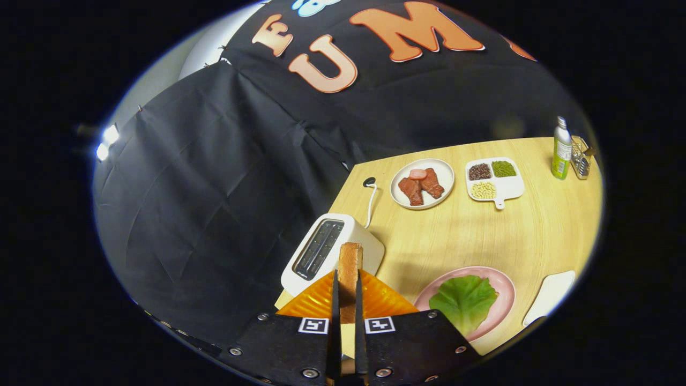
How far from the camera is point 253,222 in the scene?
0.829 meters

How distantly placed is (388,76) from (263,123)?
737mm

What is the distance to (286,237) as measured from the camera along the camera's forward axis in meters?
0.957

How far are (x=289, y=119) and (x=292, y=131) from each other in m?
0.088

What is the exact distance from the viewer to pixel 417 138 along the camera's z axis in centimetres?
69.2

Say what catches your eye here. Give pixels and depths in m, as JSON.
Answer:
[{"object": "toasted bread slice", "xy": [349, 274], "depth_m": 0.131}]

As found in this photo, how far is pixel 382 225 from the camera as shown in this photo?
1.648 feet

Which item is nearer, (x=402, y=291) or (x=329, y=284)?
(x=329, y=284)

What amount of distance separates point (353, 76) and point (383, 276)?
0.794m

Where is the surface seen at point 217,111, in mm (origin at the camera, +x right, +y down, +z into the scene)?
(-728, -567, 647)

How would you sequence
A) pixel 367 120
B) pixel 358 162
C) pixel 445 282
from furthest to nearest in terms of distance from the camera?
1. pixel 358 162
2. pixel 367 120
3. pixel 445 282

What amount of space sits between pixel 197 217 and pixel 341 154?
91.8cm

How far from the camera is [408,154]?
66.9 centimetres

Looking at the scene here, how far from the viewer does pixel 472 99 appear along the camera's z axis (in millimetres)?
379

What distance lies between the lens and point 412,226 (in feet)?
1.425

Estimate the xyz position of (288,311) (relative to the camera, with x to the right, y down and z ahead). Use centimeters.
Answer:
(-3.3, 7.1, 7.5)

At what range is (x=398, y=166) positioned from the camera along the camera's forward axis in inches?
25.52

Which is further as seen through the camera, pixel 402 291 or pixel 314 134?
pixel 314 134
